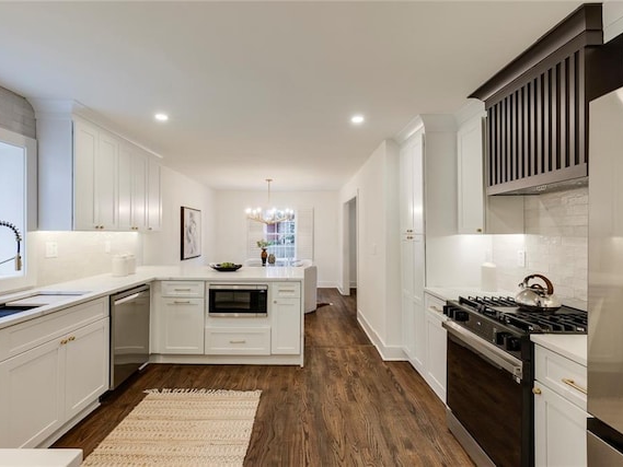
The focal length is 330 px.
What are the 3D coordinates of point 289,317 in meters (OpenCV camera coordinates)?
(-0.23, 0.89, 3.52)

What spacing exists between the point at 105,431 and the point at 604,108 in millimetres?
3273

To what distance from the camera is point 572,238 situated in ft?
7.27

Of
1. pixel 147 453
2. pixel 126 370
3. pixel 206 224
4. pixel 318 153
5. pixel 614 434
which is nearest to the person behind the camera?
pixel 614 434

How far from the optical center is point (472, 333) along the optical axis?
2.09m

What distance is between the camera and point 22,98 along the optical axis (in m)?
2.64

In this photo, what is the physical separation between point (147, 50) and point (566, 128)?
2.44 metres

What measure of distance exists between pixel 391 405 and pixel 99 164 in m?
3.46

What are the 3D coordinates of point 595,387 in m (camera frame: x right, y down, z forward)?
(0.98, 0.53, 1.17)

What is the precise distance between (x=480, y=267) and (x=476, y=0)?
7.50ft

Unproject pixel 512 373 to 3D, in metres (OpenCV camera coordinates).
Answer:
(1.00, 0.70, 1.68)

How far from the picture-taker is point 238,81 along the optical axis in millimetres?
2350

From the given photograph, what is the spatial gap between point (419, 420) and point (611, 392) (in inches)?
67.6

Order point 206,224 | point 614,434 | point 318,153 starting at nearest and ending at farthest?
point 614,434
point 318,153
point 206,224

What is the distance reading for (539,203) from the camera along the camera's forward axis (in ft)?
8.30

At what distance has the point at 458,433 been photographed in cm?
229

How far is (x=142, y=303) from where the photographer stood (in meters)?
3.28

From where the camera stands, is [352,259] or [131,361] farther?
[352,259]

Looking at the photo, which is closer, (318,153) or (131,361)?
(131,361)

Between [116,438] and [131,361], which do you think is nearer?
[116,438]

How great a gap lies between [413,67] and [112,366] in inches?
129

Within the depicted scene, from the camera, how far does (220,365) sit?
11.6 feet

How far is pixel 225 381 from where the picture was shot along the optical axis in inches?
125
